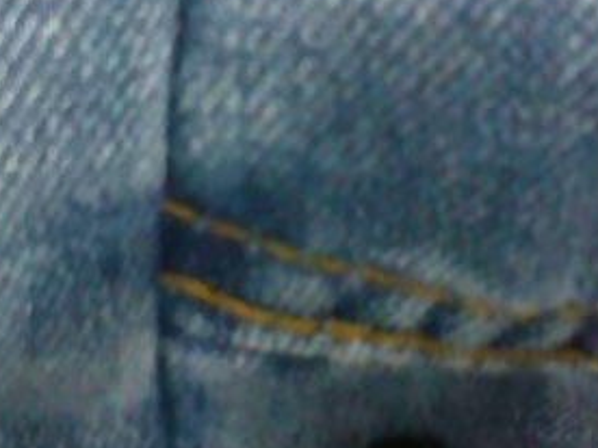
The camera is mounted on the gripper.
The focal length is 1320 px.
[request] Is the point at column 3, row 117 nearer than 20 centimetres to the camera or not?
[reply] yes
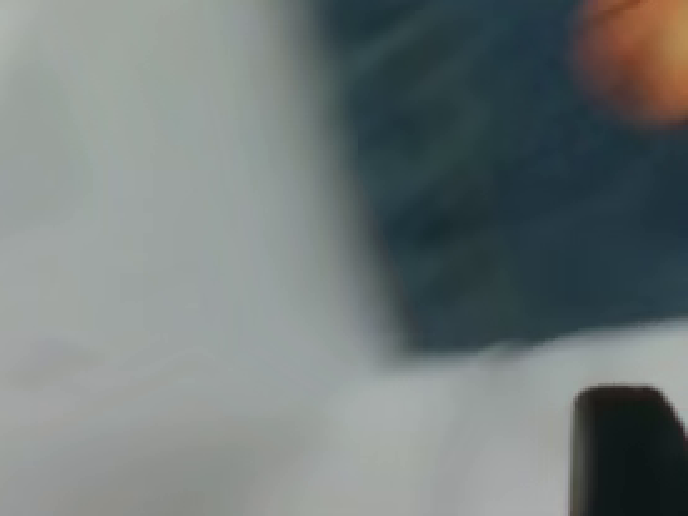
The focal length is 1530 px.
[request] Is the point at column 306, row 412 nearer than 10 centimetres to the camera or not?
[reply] no
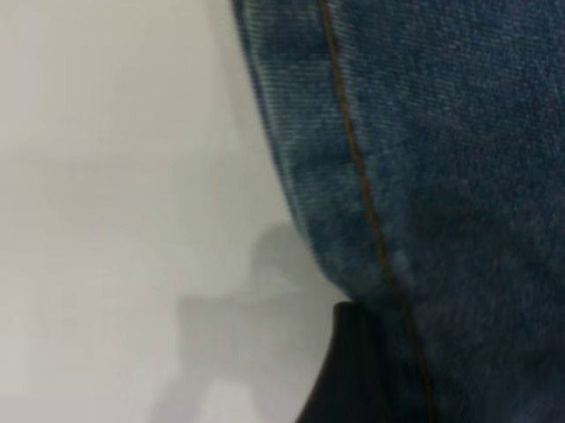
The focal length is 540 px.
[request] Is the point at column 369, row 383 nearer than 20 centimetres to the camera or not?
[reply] yes
